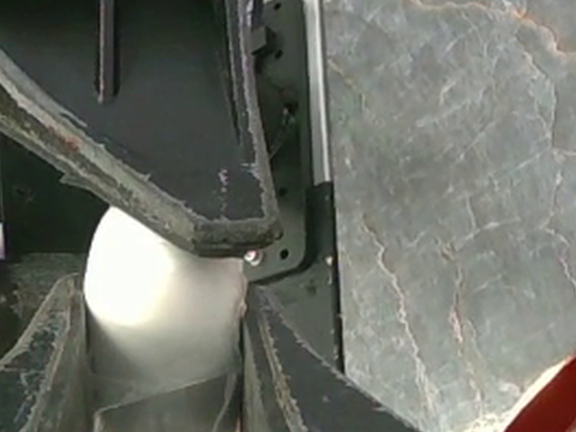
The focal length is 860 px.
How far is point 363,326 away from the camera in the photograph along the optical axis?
1.469ft

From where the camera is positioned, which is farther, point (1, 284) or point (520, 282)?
point (520, 282)

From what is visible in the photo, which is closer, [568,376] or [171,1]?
[171,1]

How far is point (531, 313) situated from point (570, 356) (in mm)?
48

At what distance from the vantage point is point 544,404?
1.154ft

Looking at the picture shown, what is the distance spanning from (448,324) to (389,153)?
0.346 ft

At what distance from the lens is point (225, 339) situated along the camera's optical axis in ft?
0.405

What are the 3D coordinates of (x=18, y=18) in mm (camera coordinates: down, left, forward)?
(-36, 49, 148)

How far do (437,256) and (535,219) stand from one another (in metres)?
0.051

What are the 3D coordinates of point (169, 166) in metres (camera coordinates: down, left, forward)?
(-0.007, 0.017, 0.123)

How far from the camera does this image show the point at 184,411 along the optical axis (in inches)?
4.94

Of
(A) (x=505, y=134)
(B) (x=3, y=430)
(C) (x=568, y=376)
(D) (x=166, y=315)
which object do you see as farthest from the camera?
(A) (x=505, y=134)

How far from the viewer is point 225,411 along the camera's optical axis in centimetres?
12.8

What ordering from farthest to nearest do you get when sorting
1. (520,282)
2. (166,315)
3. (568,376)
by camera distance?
1. (520,282)
2. (568,376)
3. (166,315)

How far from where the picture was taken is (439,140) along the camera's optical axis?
1.506 ft

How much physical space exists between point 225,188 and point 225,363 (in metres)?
0.025

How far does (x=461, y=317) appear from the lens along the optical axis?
0.415m

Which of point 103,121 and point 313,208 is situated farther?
point 313,208

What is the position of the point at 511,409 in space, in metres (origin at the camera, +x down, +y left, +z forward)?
(0.083, -0.095, 0.385)

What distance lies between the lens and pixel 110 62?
5.46 inches

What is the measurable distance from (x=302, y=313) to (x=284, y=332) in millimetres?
357

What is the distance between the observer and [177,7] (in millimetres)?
156

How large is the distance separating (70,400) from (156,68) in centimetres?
6.6
